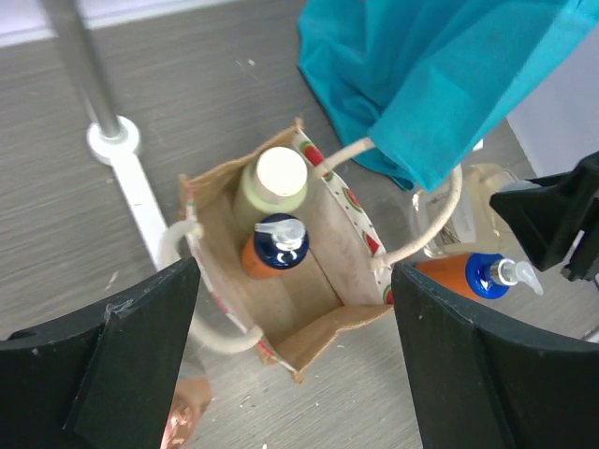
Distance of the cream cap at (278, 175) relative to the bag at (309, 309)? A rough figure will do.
21 centimeters
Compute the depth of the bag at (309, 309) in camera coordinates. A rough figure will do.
48 centimeters
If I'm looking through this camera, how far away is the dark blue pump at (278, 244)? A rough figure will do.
33 centimeters
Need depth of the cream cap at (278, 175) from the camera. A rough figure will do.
34 centimeters
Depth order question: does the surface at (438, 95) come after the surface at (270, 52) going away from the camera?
no
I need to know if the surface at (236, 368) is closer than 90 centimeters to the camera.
yes
